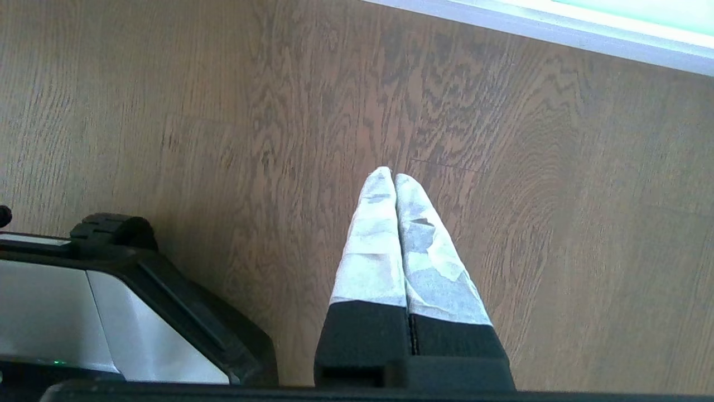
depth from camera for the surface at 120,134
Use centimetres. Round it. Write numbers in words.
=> fifty-six centimetres
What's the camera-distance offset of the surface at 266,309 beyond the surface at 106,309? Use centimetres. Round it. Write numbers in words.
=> twenty-seven centimetres
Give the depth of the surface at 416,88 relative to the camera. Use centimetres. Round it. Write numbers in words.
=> fifty-seven centimetres
